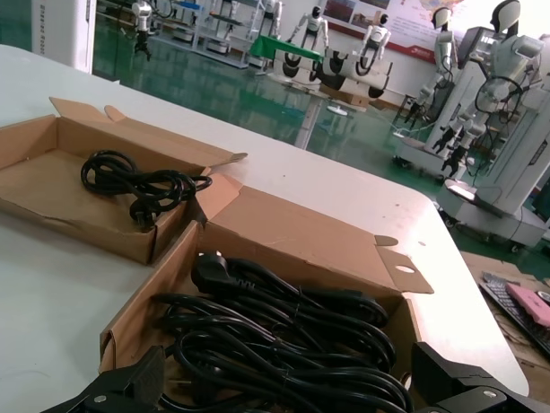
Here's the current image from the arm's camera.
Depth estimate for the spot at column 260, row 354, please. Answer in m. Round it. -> 0.3 m
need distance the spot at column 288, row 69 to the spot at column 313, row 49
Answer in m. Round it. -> 2.8 m
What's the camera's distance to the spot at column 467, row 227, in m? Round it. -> 2.1 m
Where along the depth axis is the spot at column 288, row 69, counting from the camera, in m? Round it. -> 1.8 m
